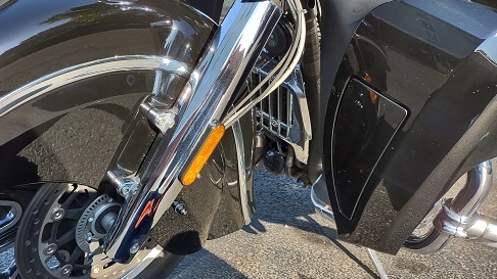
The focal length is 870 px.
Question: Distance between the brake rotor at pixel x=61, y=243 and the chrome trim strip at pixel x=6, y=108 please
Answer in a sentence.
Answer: The chrome trim strip at pixel x=6, y=108 lies at a distance from the brake rotor at pixel x=61, y=243 of about 0.42 meters.

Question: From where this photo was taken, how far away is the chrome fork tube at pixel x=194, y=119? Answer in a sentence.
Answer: The picture puts the chrome fork tube at pixel x=194, y=119 at a depth of 1.55 meters.

